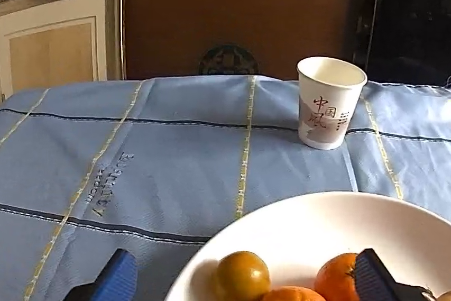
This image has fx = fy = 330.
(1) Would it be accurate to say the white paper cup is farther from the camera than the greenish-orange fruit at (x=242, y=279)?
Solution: Yes
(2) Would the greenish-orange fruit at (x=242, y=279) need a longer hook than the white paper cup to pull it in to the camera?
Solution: No
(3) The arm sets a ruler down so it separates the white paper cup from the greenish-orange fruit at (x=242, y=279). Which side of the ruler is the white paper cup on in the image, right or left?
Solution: Right
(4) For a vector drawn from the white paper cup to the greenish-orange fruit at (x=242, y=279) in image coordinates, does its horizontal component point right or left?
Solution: Left
